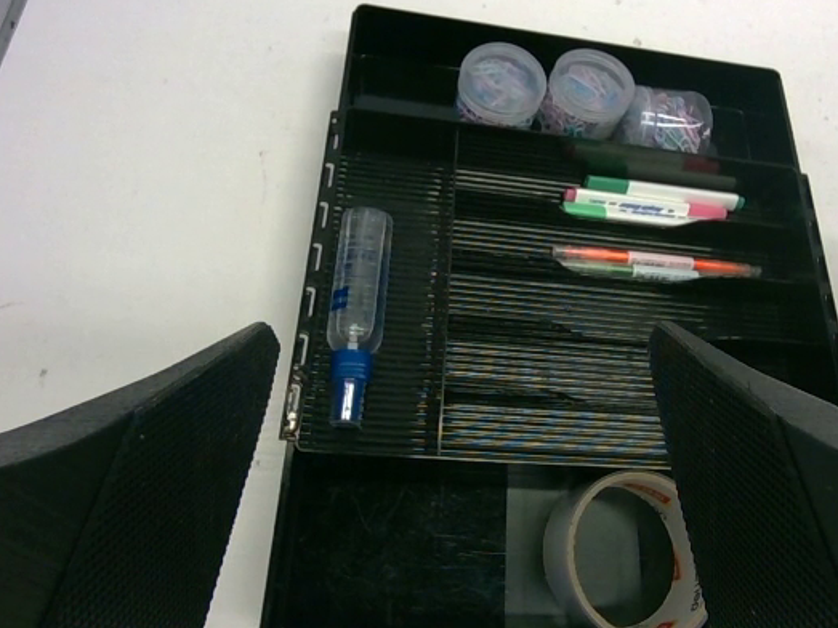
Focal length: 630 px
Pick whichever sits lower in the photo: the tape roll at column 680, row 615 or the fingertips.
The tape roll at column 680, row 615
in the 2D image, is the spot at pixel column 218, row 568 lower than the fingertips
Yes
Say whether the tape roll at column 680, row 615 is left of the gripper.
No
